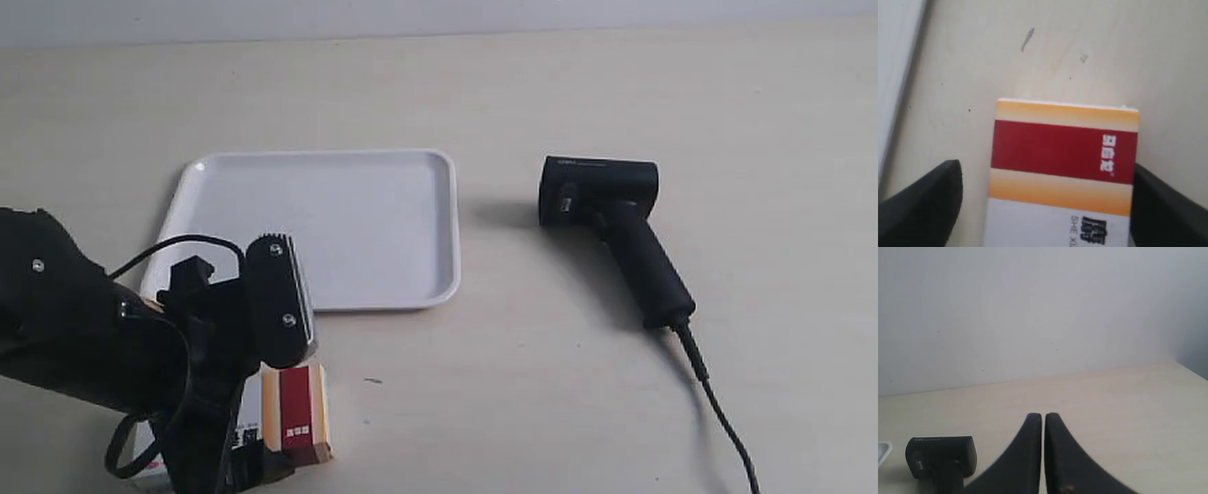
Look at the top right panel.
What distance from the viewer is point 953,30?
5.55 inches

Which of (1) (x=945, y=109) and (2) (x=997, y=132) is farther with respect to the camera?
(1) (x=945, y=109)

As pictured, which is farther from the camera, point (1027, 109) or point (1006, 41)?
point (1006, 41)

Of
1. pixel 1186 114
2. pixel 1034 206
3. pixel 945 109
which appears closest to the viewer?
pixel 1034 206

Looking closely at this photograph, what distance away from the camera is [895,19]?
0.482ft

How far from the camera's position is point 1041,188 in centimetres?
9.6

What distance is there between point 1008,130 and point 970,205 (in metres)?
0.064

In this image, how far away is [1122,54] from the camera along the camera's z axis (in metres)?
0.125

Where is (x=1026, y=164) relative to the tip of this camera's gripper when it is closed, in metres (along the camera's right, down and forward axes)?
(-0.008, -0.012, -0.023)

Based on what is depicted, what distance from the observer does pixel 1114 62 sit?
12.6cm

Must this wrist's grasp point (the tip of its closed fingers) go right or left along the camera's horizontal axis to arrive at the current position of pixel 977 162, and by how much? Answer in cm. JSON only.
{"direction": "left", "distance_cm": 3.7}

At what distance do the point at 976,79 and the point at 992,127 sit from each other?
1.07 inches

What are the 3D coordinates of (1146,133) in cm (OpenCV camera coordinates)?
(5.0, 1.0, 12.3)

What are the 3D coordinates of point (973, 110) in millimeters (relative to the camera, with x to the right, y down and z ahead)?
(-37, -1, 138)

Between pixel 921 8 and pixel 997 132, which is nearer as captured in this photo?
pixel 997 132

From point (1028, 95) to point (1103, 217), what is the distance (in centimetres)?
6.8

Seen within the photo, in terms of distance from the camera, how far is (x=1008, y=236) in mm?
97

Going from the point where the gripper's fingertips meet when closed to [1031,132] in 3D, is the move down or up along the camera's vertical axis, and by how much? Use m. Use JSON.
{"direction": "up", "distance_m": 0.024}

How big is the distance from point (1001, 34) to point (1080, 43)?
0.042 metres

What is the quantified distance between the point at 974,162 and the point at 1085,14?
0.097 meters

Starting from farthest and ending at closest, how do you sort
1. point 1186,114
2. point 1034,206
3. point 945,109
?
point 945,109 → point 1186,114 → point 1034,206

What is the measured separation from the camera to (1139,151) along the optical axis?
0.403ft

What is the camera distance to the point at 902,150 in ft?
0.477

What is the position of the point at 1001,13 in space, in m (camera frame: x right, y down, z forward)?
(-0.021, -0.053, 0.136)

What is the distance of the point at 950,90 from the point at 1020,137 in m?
0.064

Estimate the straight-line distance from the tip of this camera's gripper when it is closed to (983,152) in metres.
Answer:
0.039

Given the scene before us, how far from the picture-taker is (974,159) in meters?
0.138
